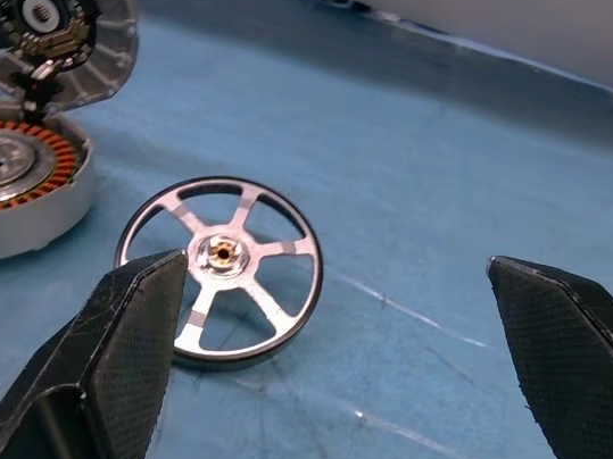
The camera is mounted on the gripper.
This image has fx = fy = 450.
**Question:** How far off is the spoked rotor at 221,272 from whoever took this picture? I need it in metres. Number only.
**Answer:** 0.177

**Question:** Which would the camera see as farther away: point 241,152 or point 72,92?
**Answer:** point 241,152

**Question:** What distance separates point 558,74 from the camera? I need it in metres. Number only.
**Answer:** 0.570

**Question:** Estimate depth: point 524,67. I need it in metres. Number only.
**Answer:** 0.565

**Question:** Checking: how far is point 72,92 from the spoked rotor at 221,272? I need it in metres. Number only.
**Answer:** 0.126

